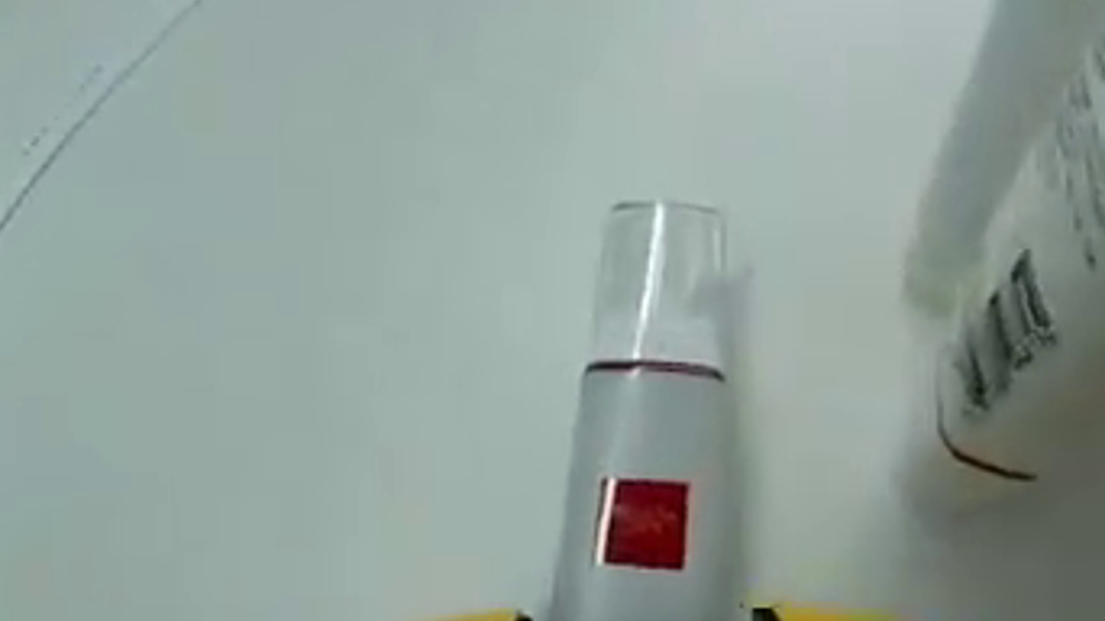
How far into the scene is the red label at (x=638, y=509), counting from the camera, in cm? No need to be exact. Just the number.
11
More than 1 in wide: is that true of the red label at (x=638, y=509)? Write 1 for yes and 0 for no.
0
